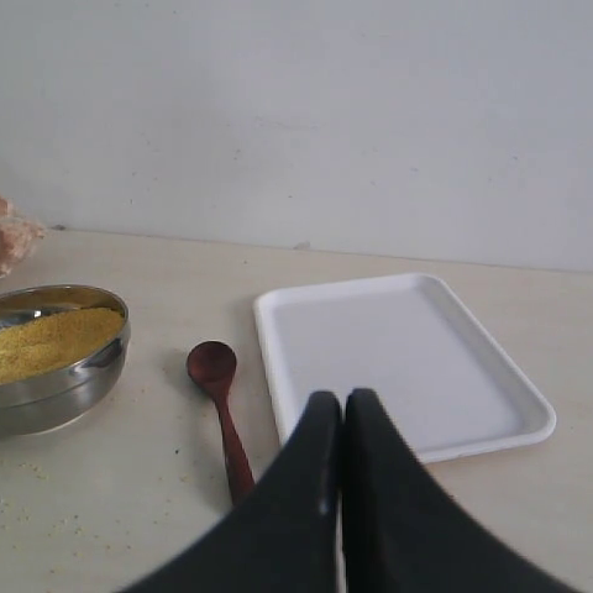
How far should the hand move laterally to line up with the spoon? left 4.3 in
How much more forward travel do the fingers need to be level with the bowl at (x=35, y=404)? approximately 9.8 in
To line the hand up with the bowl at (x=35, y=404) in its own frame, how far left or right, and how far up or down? left 7.9 in; down 6.0 in
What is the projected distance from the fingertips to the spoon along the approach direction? approximately 13.6 in
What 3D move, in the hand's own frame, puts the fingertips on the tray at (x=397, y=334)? right 2.0 in; down 7.1 in; forward 16.0 in
